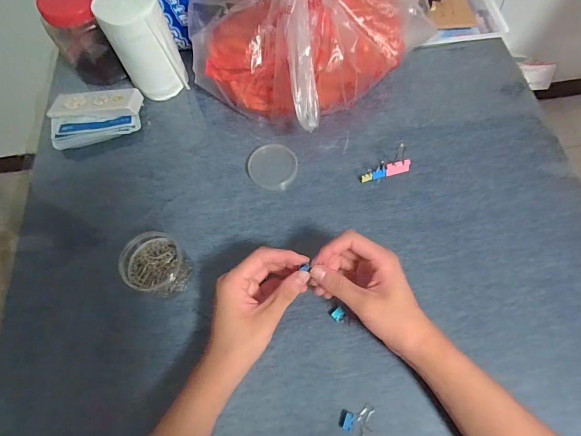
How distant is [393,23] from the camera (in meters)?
0.48

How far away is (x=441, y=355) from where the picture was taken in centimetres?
32.7

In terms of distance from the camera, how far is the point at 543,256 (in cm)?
42.2

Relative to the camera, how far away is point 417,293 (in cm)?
40.3

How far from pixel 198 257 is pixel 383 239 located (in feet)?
0.77

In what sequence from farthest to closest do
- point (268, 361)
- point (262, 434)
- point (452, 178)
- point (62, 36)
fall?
point (62, 36) > point (452, 178) > point (268, 361) > point (262, 434)

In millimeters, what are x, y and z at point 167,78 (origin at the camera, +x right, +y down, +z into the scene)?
(-189, -215, 532)

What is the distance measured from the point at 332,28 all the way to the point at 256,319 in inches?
13.86

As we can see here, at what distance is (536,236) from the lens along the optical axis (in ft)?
1.42

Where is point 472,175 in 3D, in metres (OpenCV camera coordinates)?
(0.248, -0.058, 0.472)

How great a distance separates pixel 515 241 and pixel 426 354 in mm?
209

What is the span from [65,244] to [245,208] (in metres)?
0.23

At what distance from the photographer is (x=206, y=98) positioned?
1.818 ft

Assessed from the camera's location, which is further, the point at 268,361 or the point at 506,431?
the point at 268,361

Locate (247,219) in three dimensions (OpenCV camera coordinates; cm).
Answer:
(-5.7, 0.2, 45.2)

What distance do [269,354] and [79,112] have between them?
1.478ft

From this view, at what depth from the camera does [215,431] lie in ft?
1.14

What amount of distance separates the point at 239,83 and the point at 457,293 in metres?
0.39

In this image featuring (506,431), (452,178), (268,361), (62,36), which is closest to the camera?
(506,431)

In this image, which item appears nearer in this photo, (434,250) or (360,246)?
(360,246)

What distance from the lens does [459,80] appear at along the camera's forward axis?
1.790ft

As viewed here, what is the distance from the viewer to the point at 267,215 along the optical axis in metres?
0.46

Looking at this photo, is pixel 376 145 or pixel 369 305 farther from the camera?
pixel 376 145
